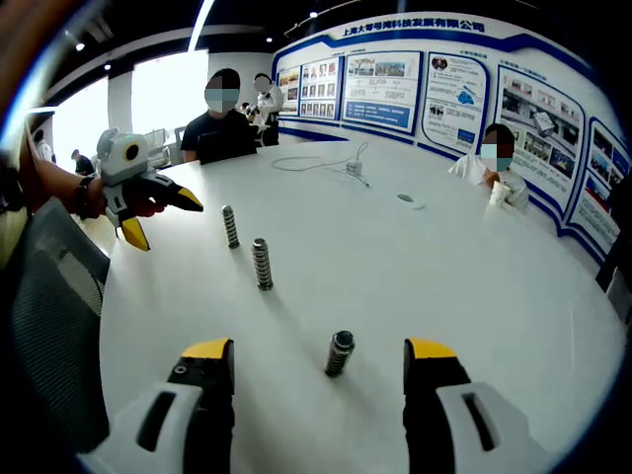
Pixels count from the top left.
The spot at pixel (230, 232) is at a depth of 9.8 in.
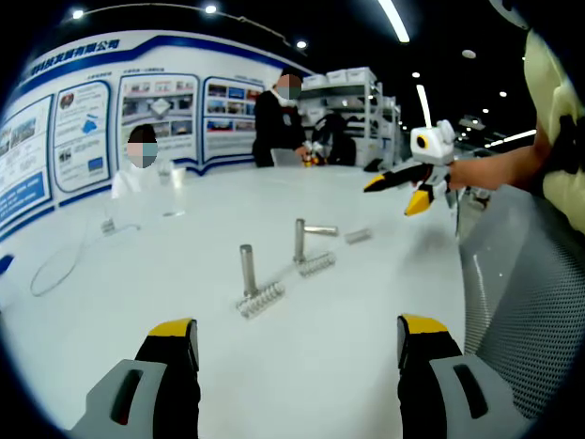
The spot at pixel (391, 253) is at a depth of 11.0 in.
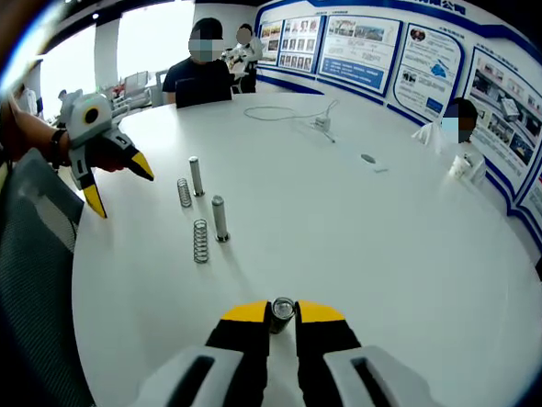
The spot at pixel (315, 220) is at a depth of 9.7 in.
